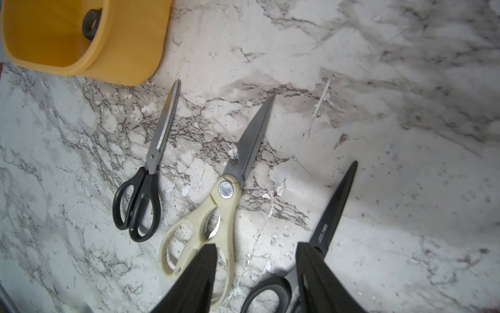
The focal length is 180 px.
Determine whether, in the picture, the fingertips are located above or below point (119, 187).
below
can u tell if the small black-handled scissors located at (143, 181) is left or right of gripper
left
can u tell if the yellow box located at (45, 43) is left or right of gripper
left
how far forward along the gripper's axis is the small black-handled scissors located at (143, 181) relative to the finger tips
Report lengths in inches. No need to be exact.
4
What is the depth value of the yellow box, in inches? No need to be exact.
7
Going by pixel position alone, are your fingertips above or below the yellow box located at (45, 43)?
below
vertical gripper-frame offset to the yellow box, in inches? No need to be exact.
4 up
